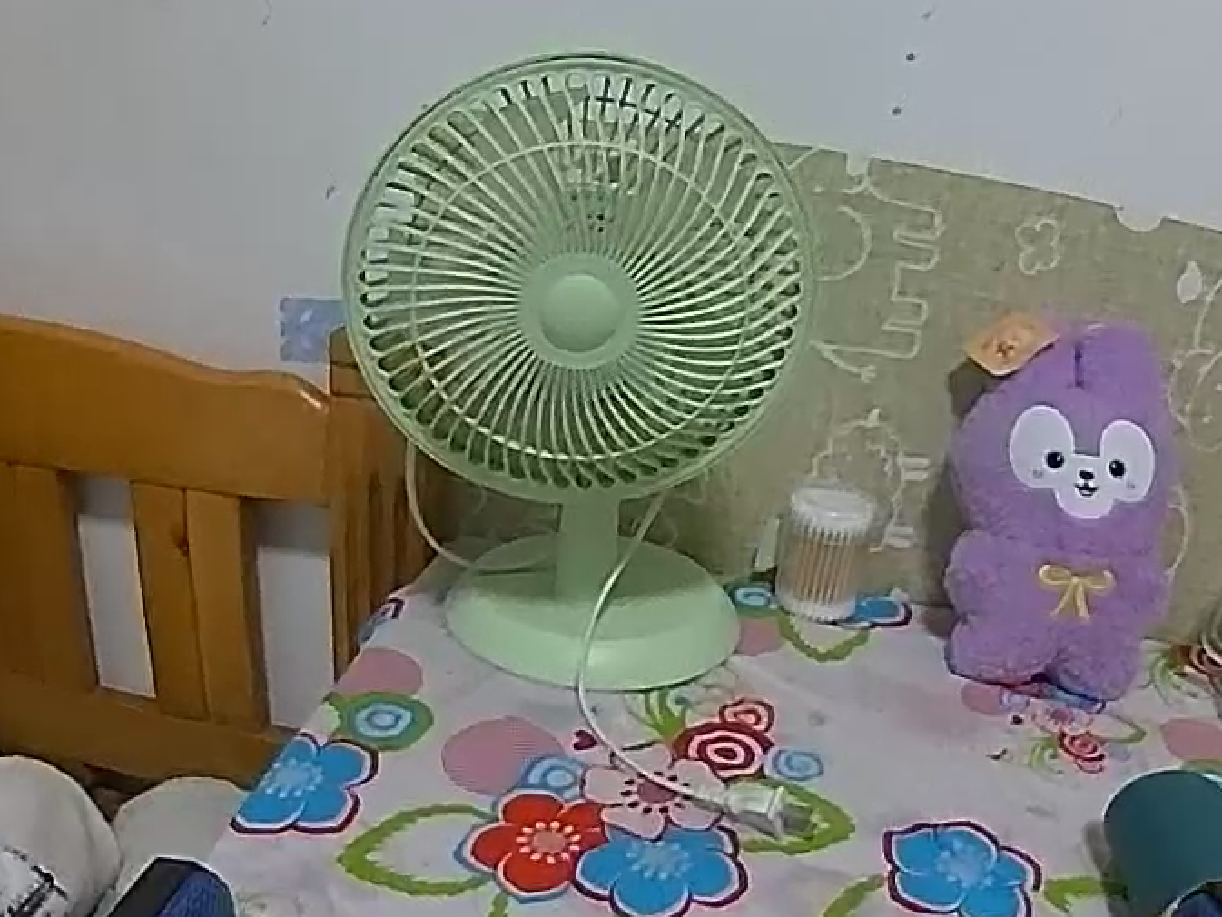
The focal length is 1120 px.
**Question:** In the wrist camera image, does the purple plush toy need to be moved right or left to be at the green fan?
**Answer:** left

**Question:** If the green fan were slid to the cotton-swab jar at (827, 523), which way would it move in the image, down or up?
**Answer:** down

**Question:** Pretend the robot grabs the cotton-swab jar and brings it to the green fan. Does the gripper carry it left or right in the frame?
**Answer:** left

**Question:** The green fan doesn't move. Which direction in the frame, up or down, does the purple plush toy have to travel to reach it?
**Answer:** up

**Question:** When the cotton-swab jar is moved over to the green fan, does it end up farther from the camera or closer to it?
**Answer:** closer

